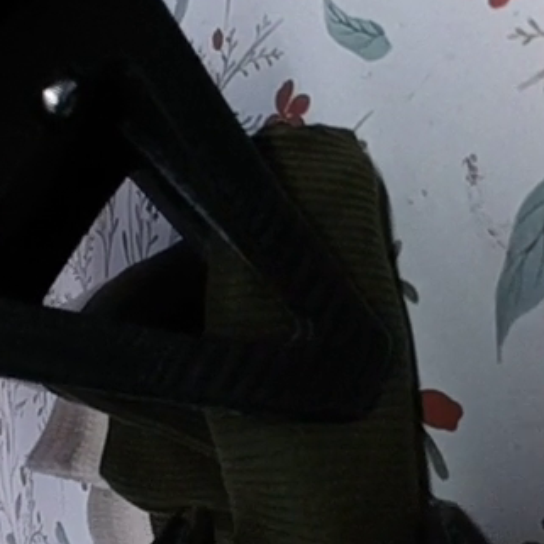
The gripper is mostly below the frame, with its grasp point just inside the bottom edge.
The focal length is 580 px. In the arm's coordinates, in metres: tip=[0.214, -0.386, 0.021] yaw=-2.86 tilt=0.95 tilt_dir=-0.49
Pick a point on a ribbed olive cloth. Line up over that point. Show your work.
Ribbed olive cloth: pixel (316, 504)
Where the gripper would land: (318, 533)
Gap right in the picture ≈ 0.010 m
Gap up in the picture ≈ 0.010 m
Picture right, in the arm's axes = (cos(yaw), sin(yaw)) = (cos(-2.86), sin(-2.86)) = (-0.961, -0.278)
Picture up, in the arm's axes = (-sin(yaw), cos(yaw)) = (0.278, -0.961)
Move = gap right × picture right + gap up × picture up = 0.010 × (-0.961, -0.278) + 0.010 × (0.278, -0.961) = (-0.007, -0.012) m
Goal = tip + move = (0.214, -0.386) + (-0.007, -0.012) = (0.207, -0.398) m
Length of the move = √((-0.007)² + (-0.012)²) = 0.014 m
Lined up already (within 0.02 m)? 0.014 < 0.02, so yes
